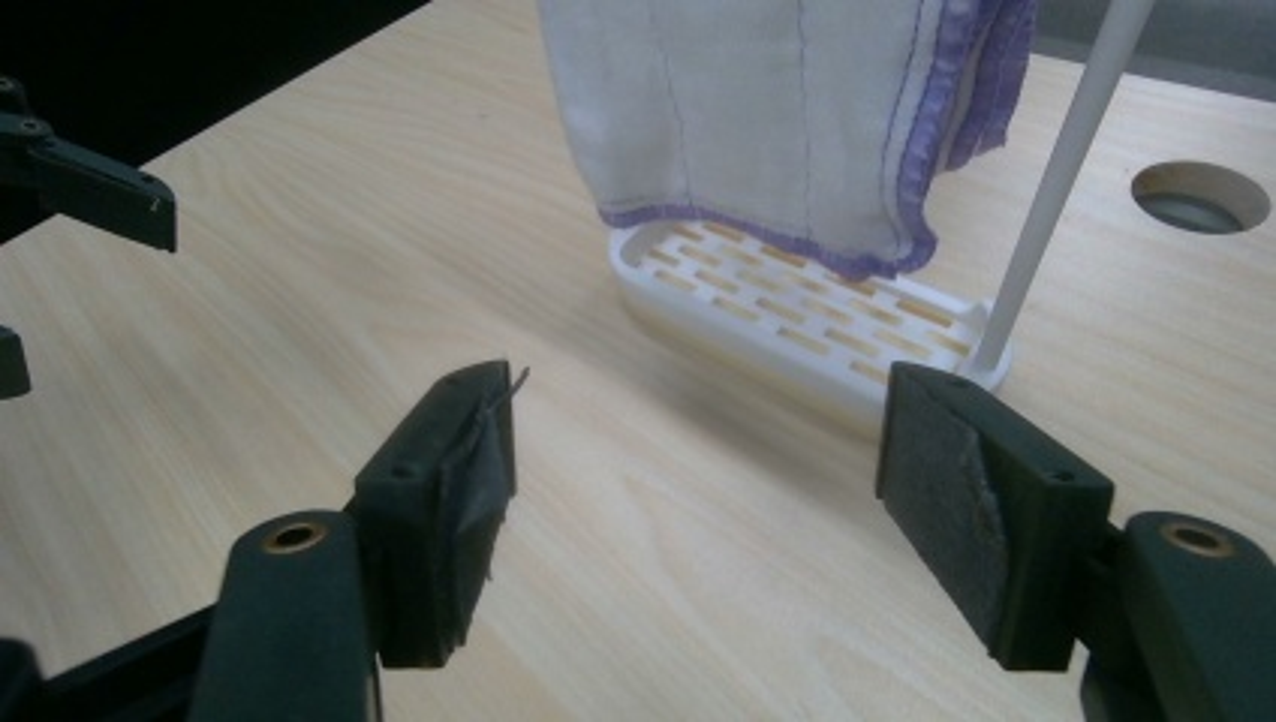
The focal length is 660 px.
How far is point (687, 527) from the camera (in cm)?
22.9
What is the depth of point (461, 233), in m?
0.352
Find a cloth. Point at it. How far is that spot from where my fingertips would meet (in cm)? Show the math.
Where the fingertips would meet: pixel (688, 399), depth ≈ 11.2 cm
Cloth: pixel (768, 115), depth ≈ 16.7 cm
Forward = object depth − fingertip depth = 16.7 − 11.2 = 5.5 cm
Right of the fingertips ≈ 2.5 cm
Down from the fingertips ≈ -6.9 cm
Straight-line distance = √(forward² + right² + down²) = √(5.5² + 2.5² + (-6.9)²) = 9.2 cm
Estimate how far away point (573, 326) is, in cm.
29.7
